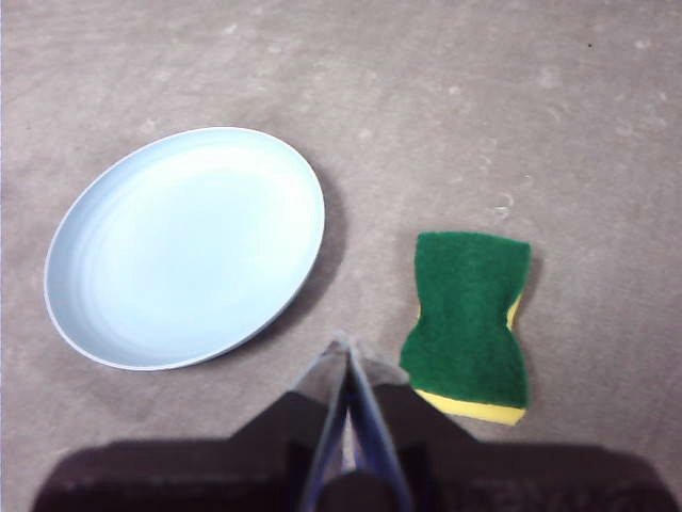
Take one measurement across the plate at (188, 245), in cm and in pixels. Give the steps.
Actual size ~ 19.5 cm
Edge pixels: (50, 316), (318, 182)
Size in pixels = sqrt((318 - 50)**2 + (316 - 182)**2) = 300 px
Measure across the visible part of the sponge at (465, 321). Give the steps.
Actual size ~ 10.3 cm
Edge pixels: (464, 415), (466, 233)
Size in pixels = sqrt((466 - 464)**2 + (415 - 233)**2) = 182 px
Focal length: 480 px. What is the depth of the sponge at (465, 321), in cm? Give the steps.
Distance from the camera = focal length * actual size / size in pixels = 480 * 10.3 / 182 = 27.2 cm
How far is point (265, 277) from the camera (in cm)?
32.9
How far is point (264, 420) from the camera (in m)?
0.09
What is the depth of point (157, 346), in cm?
30.8
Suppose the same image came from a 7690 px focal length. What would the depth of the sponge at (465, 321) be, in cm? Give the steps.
Distance from the camera = focal length * actual size / size in pixels = 7690 * 10.3 / 182 = 435.2 cm
